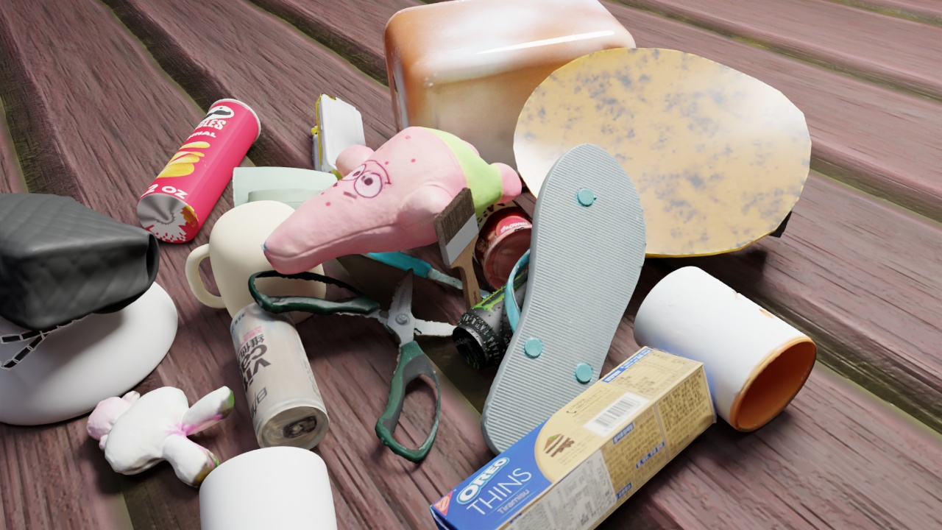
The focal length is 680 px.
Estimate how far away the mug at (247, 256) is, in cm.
62.5
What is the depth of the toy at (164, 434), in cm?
52.0
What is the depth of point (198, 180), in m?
0.774
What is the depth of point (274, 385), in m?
0.518
